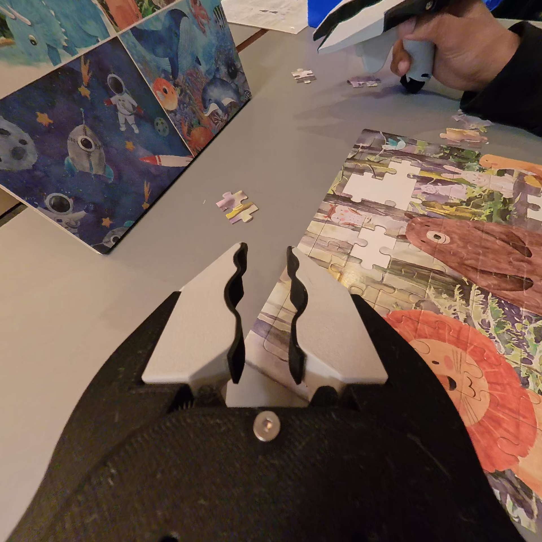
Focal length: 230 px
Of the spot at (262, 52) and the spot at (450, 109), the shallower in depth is the spot at (450, 109).
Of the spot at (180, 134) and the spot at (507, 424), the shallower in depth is the spot at (507, 424).
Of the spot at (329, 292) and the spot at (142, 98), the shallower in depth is the spot at (329, 292).
